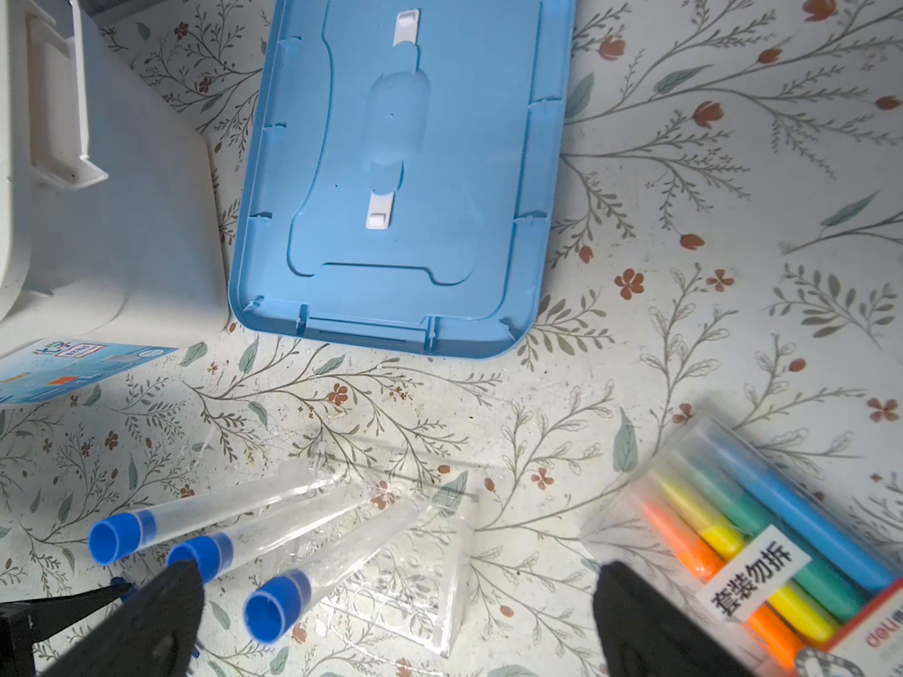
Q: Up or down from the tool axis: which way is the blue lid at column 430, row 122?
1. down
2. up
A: 2. up
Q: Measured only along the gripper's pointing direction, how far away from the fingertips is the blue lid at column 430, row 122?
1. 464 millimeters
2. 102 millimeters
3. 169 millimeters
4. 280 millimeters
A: 4. 280 millimeters
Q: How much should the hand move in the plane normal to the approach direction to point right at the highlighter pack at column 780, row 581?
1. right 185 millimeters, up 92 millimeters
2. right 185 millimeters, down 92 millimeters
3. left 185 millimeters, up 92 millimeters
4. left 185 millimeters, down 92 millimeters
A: 2. right 185 millimeters, down 92 millimeters
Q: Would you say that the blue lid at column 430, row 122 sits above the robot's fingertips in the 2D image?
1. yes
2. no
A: 1. yes
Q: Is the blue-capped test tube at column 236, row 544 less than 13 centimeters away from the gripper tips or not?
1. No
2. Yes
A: 2. Yes
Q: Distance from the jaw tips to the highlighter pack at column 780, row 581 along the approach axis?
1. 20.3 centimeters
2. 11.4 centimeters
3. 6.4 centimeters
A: 3. 6.4 centimeters
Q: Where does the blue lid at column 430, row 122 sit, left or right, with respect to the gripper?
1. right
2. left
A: 1. right
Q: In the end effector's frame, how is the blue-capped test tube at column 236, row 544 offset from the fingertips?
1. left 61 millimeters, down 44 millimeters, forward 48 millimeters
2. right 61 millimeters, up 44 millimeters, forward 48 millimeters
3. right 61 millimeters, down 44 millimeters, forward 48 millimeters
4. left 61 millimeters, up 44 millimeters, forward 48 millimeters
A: 1. left 61 millimeters, down 44 millimeters, forward 48 millimeters
